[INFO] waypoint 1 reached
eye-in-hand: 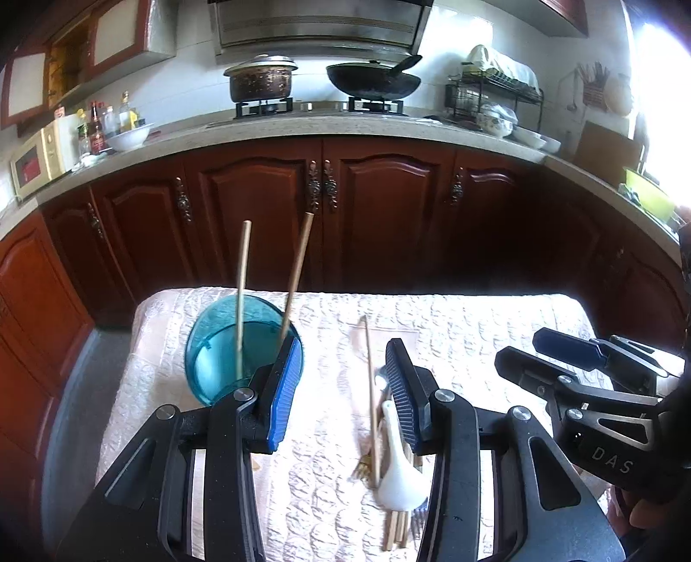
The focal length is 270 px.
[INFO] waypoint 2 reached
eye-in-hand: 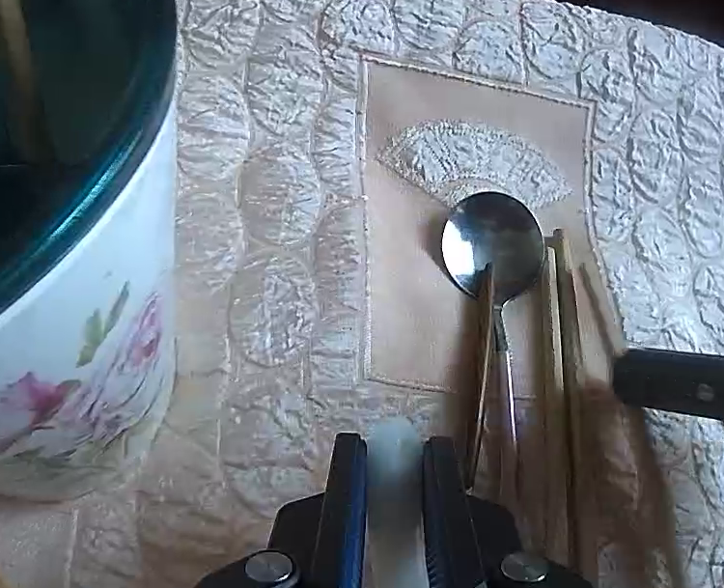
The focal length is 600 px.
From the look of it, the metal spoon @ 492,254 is 0.222 m from the camera.
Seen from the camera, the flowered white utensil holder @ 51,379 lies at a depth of 0.093 m.
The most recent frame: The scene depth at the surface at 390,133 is 0.235 m.
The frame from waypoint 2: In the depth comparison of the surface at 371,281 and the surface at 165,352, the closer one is the surface at 165,352.
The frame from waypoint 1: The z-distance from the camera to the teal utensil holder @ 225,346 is 0.270 m.
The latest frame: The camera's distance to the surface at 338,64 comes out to 0.230 m.
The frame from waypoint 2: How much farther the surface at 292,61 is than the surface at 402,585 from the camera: 0.093 m.
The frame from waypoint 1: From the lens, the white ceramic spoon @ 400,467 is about 0.253 m away.
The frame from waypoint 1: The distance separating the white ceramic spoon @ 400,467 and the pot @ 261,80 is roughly 0.977 m.
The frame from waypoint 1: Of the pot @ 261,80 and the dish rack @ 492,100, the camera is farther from the dish rack.
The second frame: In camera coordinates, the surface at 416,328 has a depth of 0.205 m.
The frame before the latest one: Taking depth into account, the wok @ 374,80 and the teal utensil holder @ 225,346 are 0.842 m apart.
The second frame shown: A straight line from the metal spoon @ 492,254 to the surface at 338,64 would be 0.099 m long.
